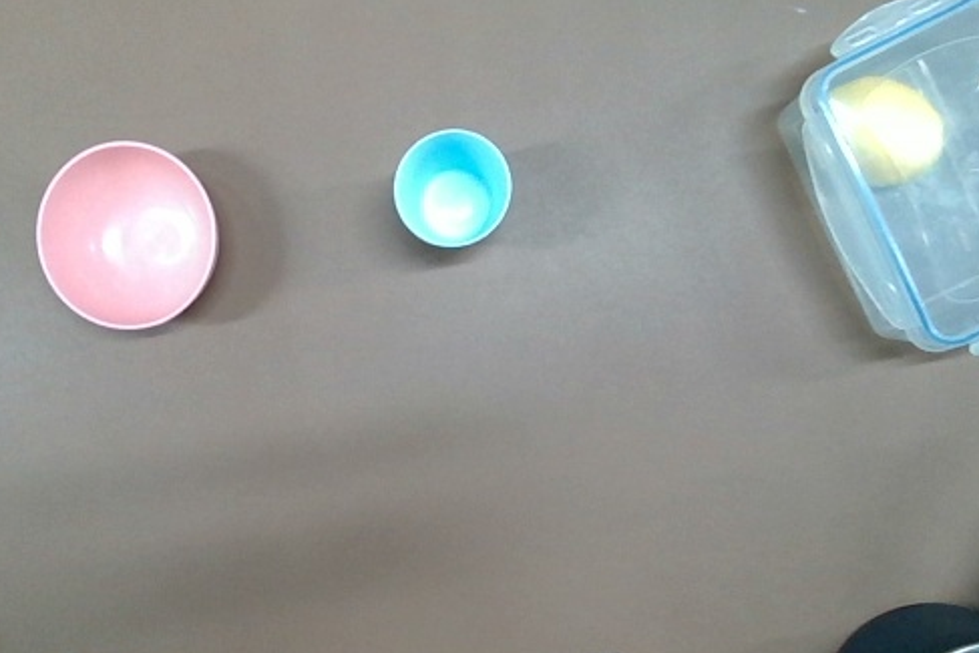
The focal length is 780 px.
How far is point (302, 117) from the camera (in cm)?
59.4
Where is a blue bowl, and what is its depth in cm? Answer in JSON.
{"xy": [455, 175], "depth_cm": 56.9}
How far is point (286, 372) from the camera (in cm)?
61.1
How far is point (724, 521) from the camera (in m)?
0.591
